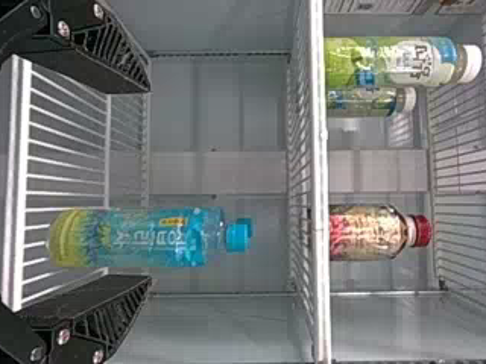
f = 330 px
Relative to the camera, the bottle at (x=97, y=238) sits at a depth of 13.4 inches.
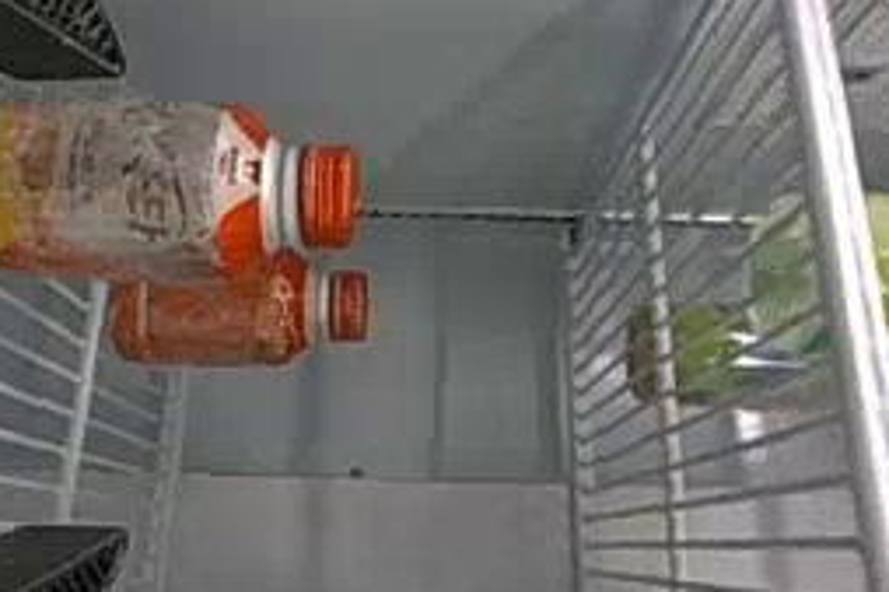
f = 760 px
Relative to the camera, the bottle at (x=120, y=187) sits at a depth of 9.7 inches.
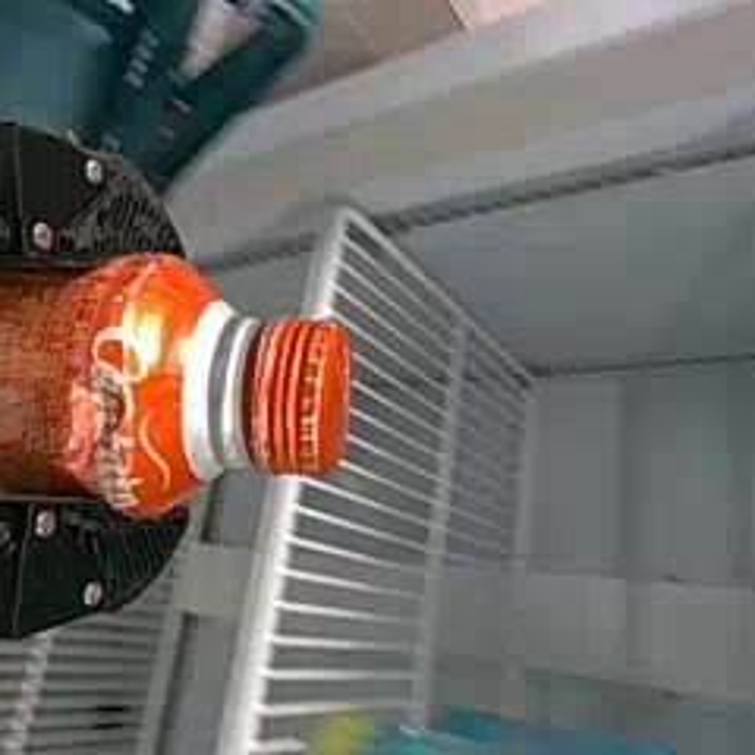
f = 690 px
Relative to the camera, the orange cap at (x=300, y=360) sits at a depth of 6.1 inches.
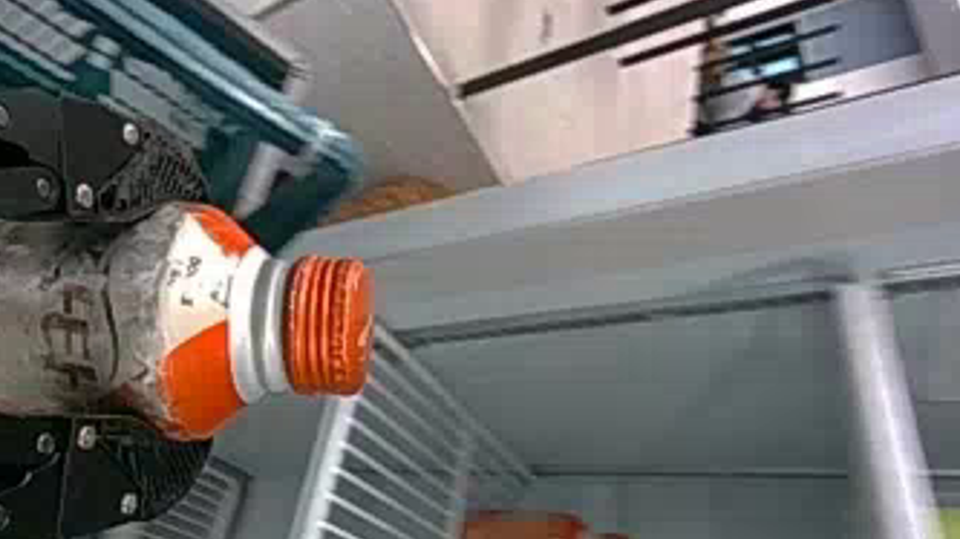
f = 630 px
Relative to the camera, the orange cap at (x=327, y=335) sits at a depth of 6.5 inches.
